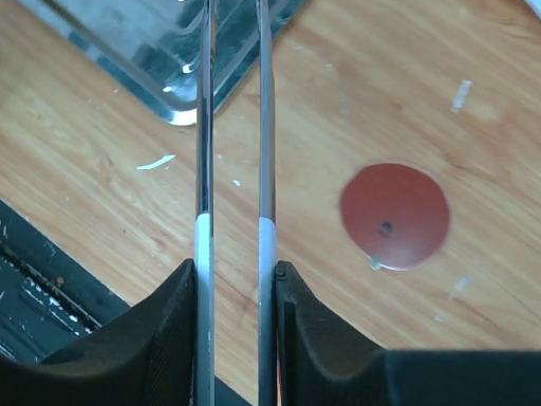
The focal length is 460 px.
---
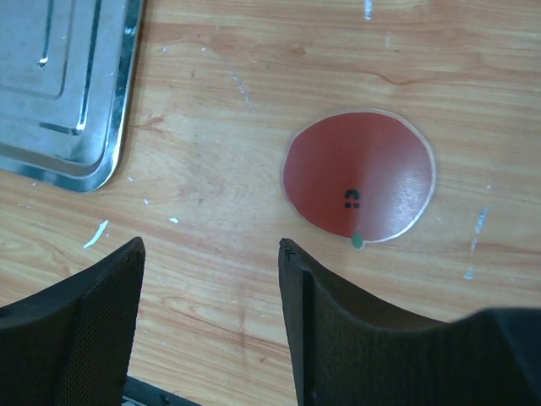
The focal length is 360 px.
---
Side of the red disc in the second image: right.
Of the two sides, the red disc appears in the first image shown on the right.
